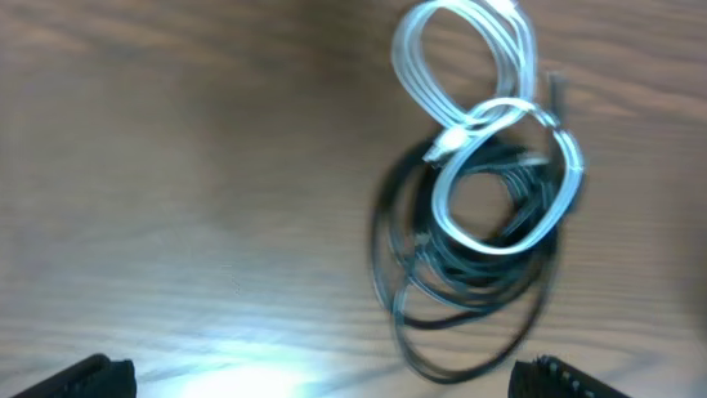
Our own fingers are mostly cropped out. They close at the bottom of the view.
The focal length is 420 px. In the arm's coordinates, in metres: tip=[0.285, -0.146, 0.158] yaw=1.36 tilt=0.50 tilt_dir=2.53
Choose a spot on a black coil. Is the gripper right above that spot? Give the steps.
Black coil: at (483, 281)
Going straight down, the gripper lands at: (266, 286)
Error right in the picture ≈ 0.143 m
Error up in the picture ≈ 0.002 m
Picture right, in the arm's axes = (cos(yaw), sin(yaw)) = (cos(1.36), sin(1.36)) = (0.209, 0.978)
Picture up, in the arm's axes = (-sin(yaw), cos(yaw)) = (-0.978, 0.209)
Move = error right * picture right + error up * picture up = 0.143 * (0.209, 0.978) + 0.002 * (-0.978, 0.209) = (0.028, 0.140) m
New position = tip + move = (0.285, -0.146) + (0.028, 0.140) = (0.313, -0.006) m
Length of the move = sqrt(0.028^2 + 0.140^2) = 0.143 m
Lined up (within 0.02 m)? 0.143 >= 0.02, so no
